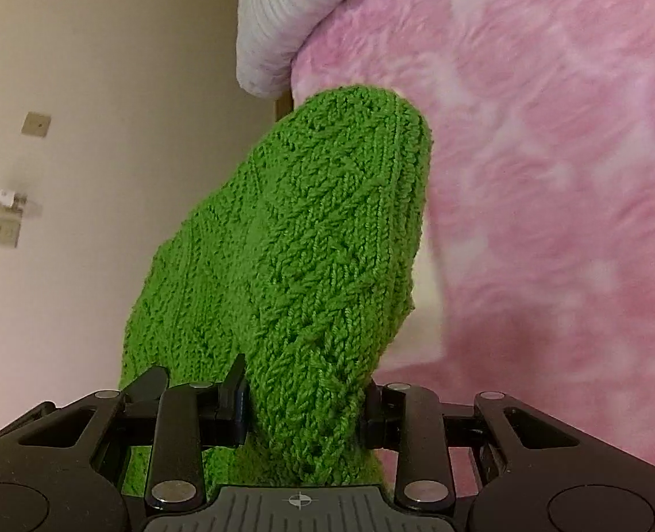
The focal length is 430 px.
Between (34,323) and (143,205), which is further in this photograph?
(143,205)

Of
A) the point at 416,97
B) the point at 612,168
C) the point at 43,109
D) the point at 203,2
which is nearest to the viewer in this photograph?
the point at 612,168

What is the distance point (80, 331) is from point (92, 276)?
171 mm

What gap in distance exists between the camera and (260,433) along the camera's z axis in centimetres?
10.1

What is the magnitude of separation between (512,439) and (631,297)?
0.262 meters

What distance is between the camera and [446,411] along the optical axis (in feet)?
0.303

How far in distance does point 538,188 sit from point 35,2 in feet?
6.229

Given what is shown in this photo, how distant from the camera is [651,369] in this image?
0.766 feet

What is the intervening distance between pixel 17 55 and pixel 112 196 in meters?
0.709

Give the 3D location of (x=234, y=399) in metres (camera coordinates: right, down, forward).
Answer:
(-0.022, 0.032, 0.099)

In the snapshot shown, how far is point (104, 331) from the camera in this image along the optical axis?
1134mm

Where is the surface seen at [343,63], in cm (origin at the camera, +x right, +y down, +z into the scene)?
(2.6, -29.6, 58.4)

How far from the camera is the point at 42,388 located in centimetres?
97.5

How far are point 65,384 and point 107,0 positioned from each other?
1554 mm

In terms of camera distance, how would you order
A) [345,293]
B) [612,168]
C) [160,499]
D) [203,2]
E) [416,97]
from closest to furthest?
[160,499], [345,293], [612,168], [416,97], [203,2]

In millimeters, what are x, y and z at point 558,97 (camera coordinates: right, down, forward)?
(207, -149, 325)

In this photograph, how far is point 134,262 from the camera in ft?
4.102

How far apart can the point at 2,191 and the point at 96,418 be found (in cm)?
136.6

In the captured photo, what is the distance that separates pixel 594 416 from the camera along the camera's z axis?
0.260 m

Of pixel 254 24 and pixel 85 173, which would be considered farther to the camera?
pixel 85 173

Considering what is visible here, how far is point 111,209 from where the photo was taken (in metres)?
1.247

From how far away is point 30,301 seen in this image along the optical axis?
1.018m

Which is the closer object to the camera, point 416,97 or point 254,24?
point 416,97
